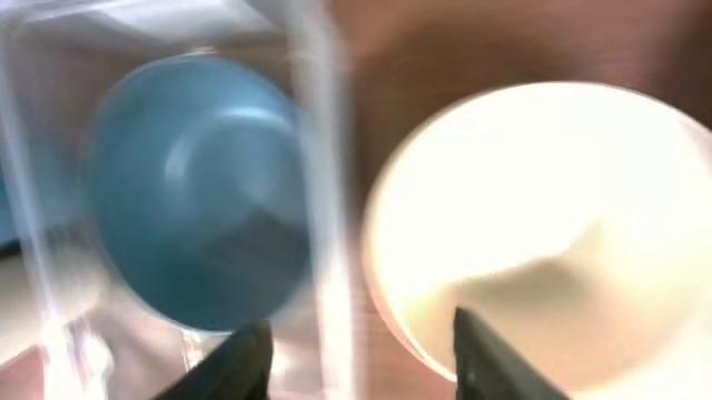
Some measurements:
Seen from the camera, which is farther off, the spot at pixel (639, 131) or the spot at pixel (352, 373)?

The spot at pixel (352, 373)

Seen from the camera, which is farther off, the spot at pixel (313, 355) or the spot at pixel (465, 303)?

The spot at pixel (313, 355)

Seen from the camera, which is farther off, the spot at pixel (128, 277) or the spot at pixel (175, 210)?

The spot at pixel (175, 210)

